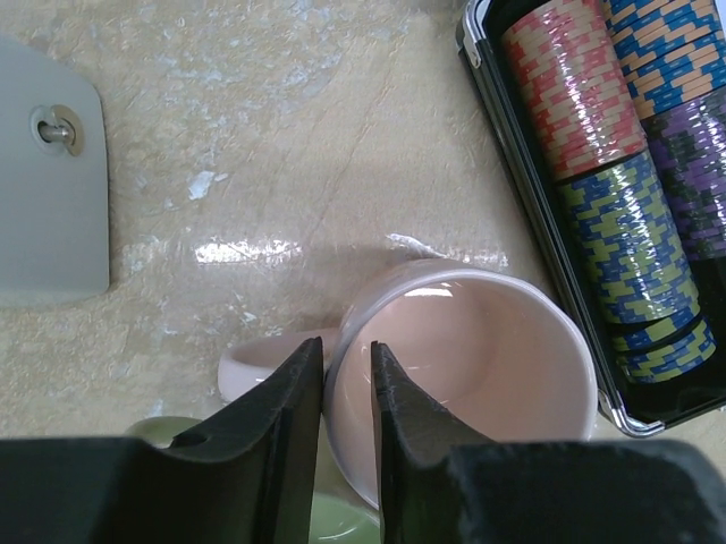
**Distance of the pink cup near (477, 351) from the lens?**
8.4 in

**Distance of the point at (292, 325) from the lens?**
8.8 in

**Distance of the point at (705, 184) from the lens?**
7.1 in

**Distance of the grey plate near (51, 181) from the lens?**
7.0 in

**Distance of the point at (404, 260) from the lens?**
8.8 in

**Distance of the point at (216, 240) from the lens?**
8.6 in

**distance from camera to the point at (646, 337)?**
7.3 in

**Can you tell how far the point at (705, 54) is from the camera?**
6.7 in

